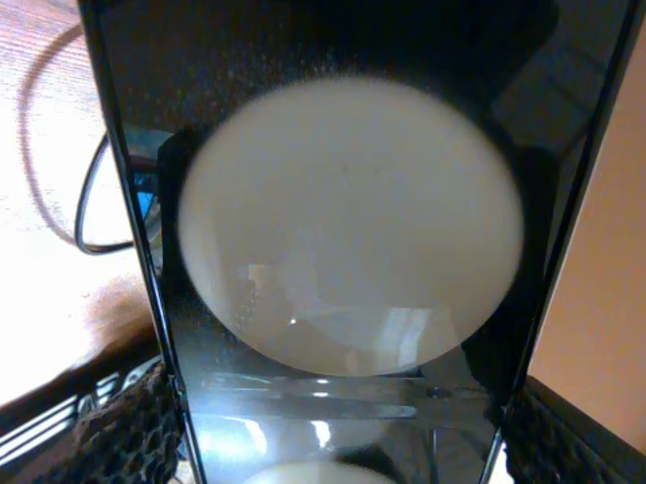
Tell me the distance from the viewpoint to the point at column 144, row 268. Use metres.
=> 0.087
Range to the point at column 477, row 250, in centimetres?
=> 8.0
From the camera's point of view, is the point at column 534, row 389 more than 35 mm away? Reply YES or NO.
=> YES.
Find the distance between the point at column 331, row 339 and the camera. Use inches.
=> 3.6
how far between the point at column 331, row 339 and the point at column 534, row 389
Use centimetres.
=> 4.1
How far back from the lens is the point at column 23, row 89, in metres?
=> 0.236
